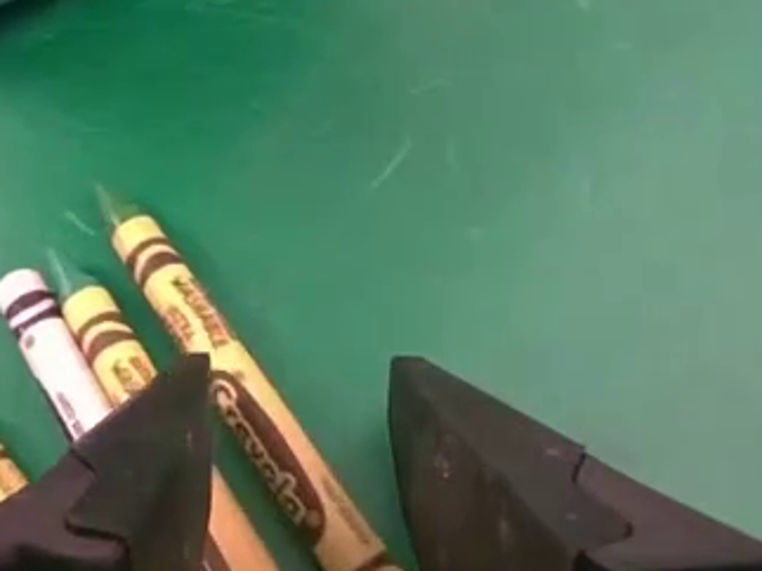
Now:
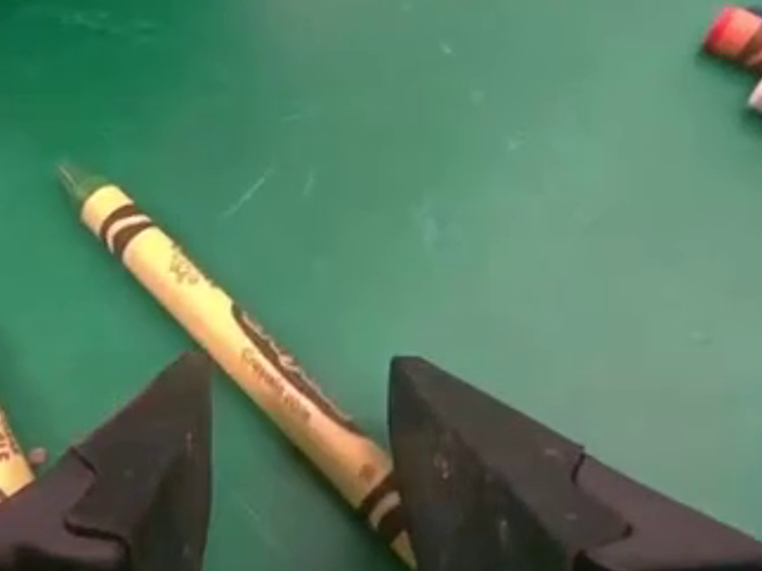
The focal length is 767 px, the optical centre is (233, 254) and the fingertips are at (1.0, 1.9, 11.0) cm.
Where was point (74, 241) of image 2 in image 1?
[214, 225]
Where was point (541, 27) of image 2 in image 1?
out of view
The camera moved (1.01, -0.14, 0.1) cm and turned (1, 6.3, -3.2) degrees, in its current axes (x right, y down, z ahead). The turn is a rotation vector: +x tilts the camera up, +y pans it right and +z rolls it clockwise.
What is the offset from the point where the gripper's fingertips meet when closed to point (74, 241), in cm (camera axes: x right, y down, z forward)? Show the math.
Same point in image 1: (214, 225)
Lens distortion: small
With the camera's turn undone = (214, 225) rotated by (-1, -6.3, 3.2) degrees = (130, 235)
Parallax in x = 130 - 74 = 56 px
Pixels from centre = 130 - 233 = -103 px
Depth = (focal length * move right - pixels from centre * move ahead) / parallax = (767 * 1.01 - (-103) * 0.1) / 56 = (774.67 - (-10.3)) / 56 = 784.97 / 56 = 14.0 cm
Right of the camera = (x - centre x) * depth / focal length = (74 - 233) * 14.0 / 767 = -2.9 cm
Down from the camera = (y - centre y) * depth / focal length = (241 - 254) * 14.0 / 767 = -0.2 cm
From the fingertips = (right, down, depth) - fingertips = (-2.9, -0.2, 14.0) - (1.0, 1.9, 11.0) = (-3.9, -2.1, 3.0) cm
Between the fingers? no
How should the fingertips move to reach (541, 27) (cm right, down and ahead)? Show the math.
Same point in image 1: out of view, so can't triangulate
Estimated depth ~ 15.5 cm
Right of the camera = (x - centre x) * depth / focal length = (541 - 233) * 15.5 / 767 = 6.2 cm
Down from the camera = (y - centre y) * depth / focal length = (27 - 254) * 15.5 / 767 = -4.6 cm
From the fingertips = (right, down, depth) - fingertips = (6.2, -4.6, 15.5) - (1.0, 1.9, 11.0) = (5.2, -6.5, 4.5) cm
Between the fingers? no
